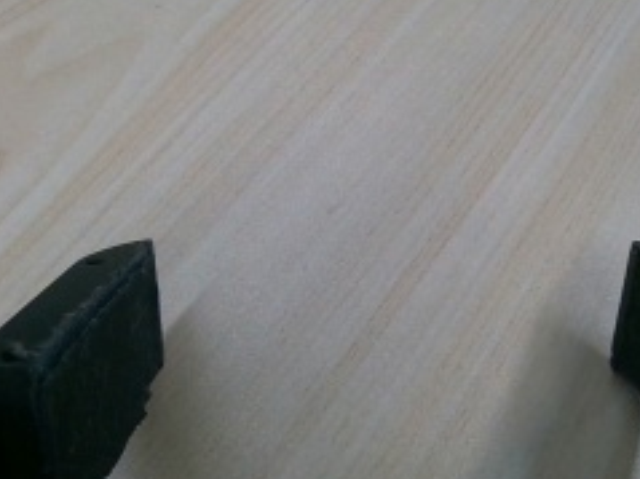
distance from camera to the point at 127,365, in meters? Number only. 0.078
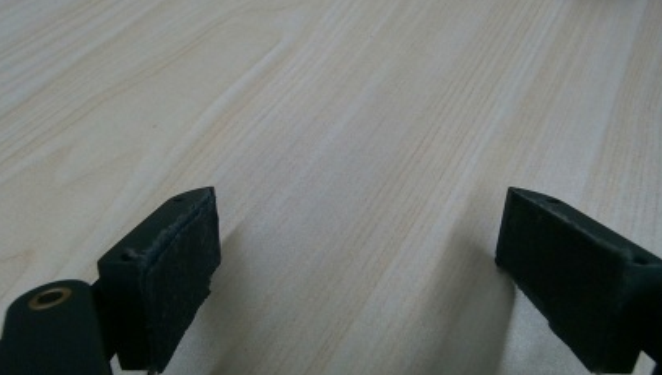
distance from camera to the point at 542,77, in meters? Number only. 0.138
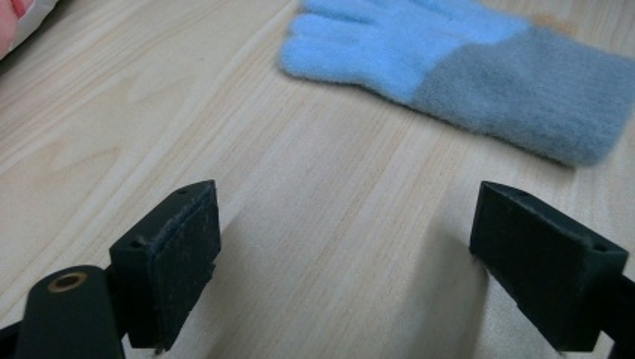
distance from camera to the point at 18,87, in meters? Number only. 0.134
